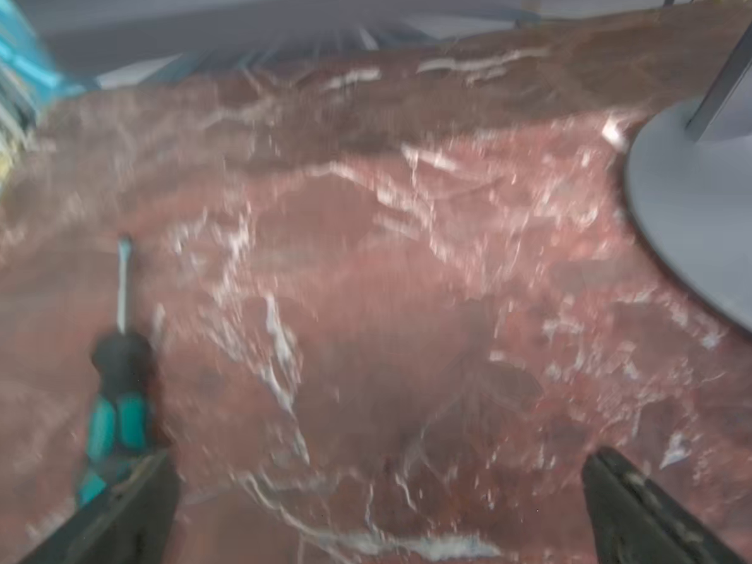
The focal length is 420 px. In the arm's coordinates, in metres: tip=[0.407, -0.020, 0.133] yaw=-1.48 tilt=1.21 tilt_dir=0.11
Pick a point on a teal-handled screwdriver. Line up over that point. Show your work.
Teal-handled screwdriver: at (120, 429)
Spot straight below the gripper: (396, 541)
Error right in the picture ≈ -0.119 m
Error up in the picture ≈ 0.036 m
Picture right, in the arm's axes = (cos(yaw), sin(yaw)) = (cos(-1.48), sin(-1.48)) = (0.091, -0.996)
Picture up, in the arm's axes = (-sin(yaw), cos(yaw)) = (0.996, 0.091)
Move = error right * picture right + error up * picture up = -0.119 * (0.091, -0.996) + 0.036 * (0.996, 0.091) = (0.025, 0.122) m
Goal = tip + move = (0.407, -0.020) + (0.025, 0.122) = (0.432, 0.102) m
Distance to move = sqrt(0.025^2 + 0.122^2) = 0.125 m
Lined up already (within 0.02 m)? 0.125 >= 0.02, so no
